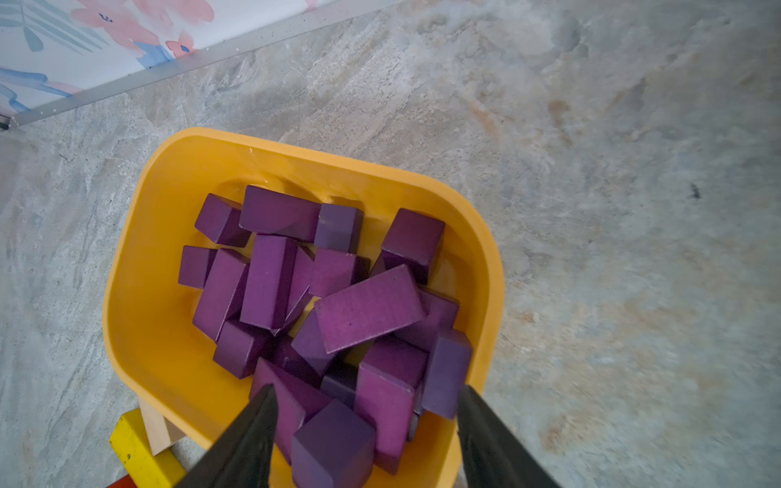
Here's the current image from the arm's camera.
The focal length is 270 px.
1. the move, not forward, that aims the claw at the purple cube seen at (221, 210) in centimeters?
Left by 11.0cm; up by 2.0cm.
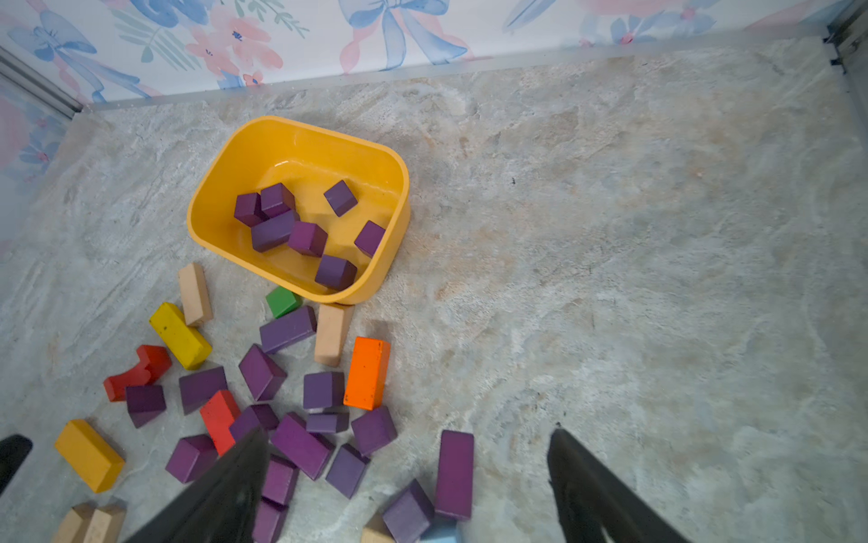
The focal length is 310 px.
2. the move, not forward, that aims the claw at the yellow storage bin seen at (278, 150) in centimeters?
Left by 18.3cm; up by 4.1cm.
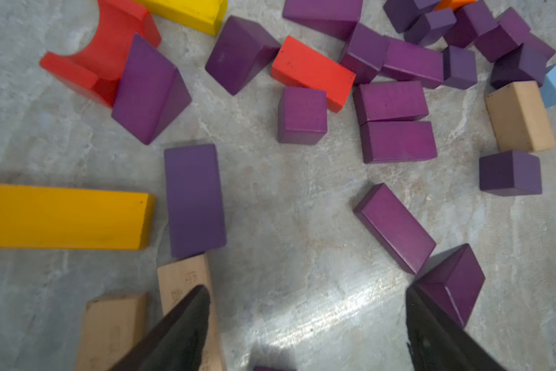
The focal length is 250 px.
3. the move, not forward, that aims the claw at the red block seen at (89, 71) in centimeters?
Left by 12.0cm; up by 6.5cm.
